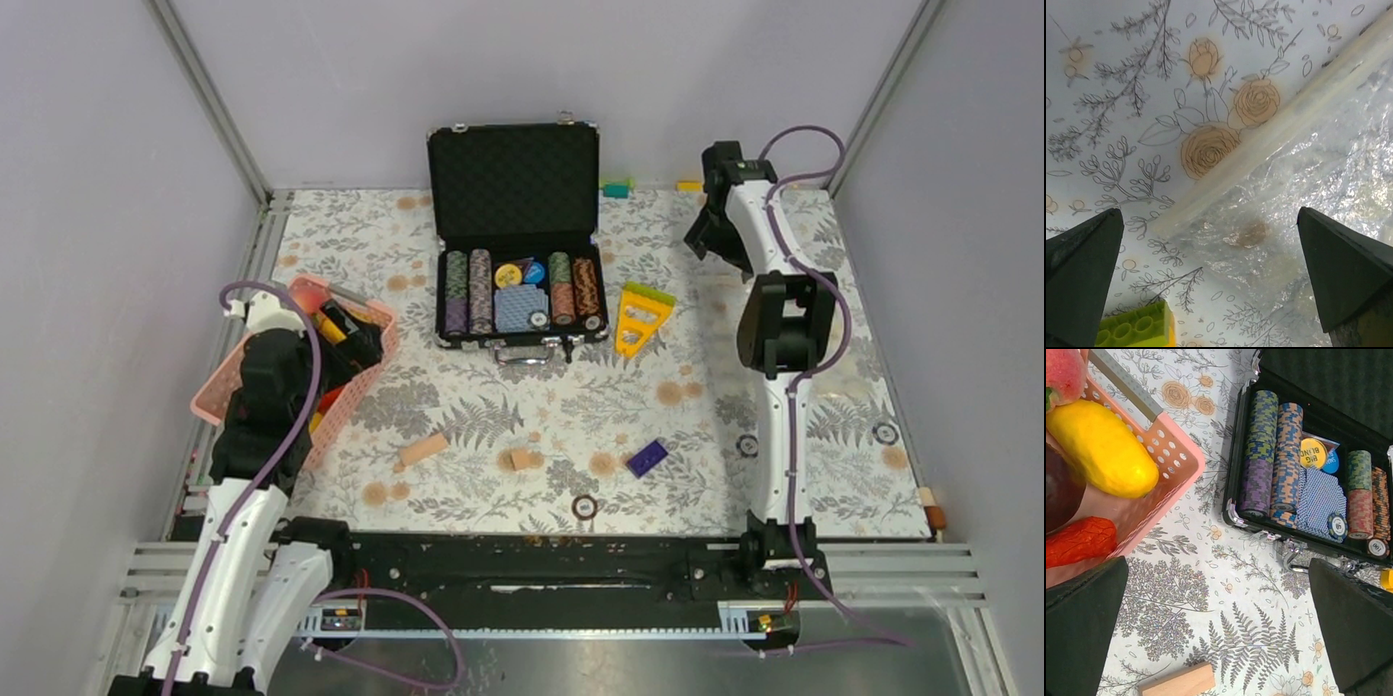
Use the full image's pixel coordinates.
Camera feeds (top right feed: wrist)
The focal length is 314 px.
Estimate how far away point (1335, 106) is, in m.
0.19
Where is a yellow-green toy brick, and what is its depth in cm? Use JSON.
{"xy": [1137, 329], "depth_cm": 21.7}
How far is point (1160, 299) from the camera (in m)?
0.23
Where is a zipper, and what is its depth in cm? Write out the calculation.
Location: (1291, 115)
Edges: (1288, 103), (1308, 126)
Size in the image = √((1308 - 1288)² + (126 - 103)²) = 30 px
Actual size ≈ 1.9 cm
Distance from the camera = focal length · actual size / size in the image = 314 · 1.9 / 30 = 19.9 cm
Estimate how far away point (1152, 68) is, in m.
0.17
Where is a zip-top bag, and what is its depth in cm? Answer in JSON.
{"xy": [1364, 180], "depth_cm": 21.0}
